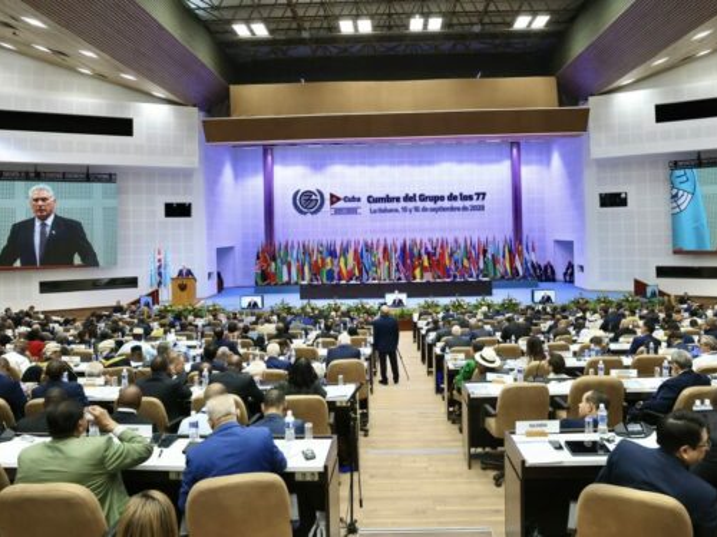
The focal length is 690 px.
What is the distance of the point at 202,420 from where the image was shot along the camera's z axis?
4822 millimetres

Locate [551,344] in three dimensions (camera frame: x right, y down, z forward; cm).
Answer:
(260, 102, 926)

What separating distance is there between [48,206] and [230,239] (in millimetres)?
7347

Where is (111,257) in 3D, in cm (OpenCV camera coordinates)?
(-791, -37, 2238)

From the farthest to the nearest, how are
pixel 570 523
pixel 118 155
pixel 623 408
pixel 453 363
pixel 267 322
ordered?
pixel 118 155 → pixel 267 322 → pixel 453 363 → pixel 623 408 → pixel 570 523

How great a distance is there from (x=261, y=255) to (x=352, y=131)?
6991 mm

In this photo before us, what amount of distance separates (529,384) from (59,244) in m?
18.7

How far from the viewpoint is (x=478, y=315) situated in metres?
14.6

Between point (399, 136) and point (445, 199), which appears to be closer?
point (399, 136)

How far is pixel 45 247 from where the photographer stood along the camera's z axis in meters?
21.2

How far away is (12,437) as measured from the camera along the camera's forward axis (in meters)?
4.83

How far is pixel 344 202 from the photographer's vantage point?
2823 centimetres

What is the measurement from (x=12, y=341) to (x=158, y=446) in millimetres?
8141

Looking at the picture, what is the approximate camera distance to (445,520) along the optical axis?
541cm

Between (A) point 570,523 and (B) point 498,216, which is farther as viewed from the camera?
(B) point 498,216

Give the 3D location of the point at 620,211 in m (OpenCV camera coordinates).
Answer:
(8.75, -1.92, 22.94)

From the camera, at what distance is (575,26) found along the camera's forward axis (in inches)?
847

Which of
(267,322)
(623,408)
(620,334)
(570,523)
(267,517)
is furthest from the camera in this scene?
(267,322)

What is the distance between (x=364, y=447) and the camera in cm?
770

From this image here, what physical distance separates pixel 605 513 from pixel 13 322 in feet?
47.6

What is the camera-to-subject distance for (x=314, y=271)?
88.9ft

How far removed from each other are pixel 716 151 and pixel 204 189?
16.6 meters

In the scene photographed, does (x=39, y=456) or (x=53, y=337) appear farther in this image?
(x=53, y=337)
